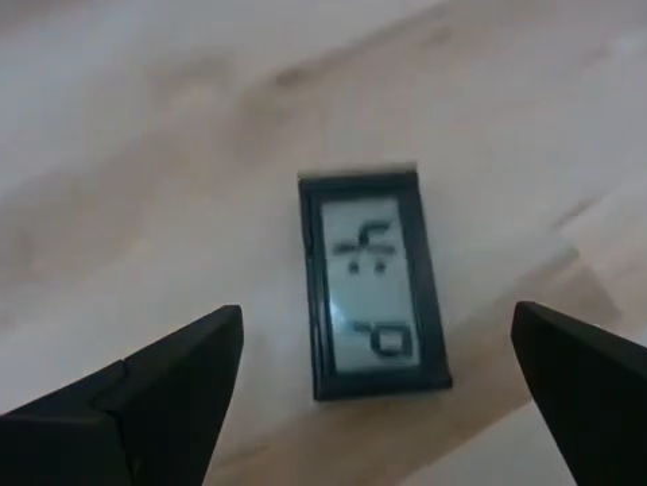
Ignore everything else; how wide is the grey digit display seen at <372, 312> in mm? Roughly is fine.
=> 20 mm.
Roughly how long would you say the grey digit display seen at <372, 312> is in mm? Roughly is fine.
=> 44 mm.
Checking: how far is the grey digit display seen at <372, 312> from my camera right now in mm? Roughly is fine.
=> 109 mm.
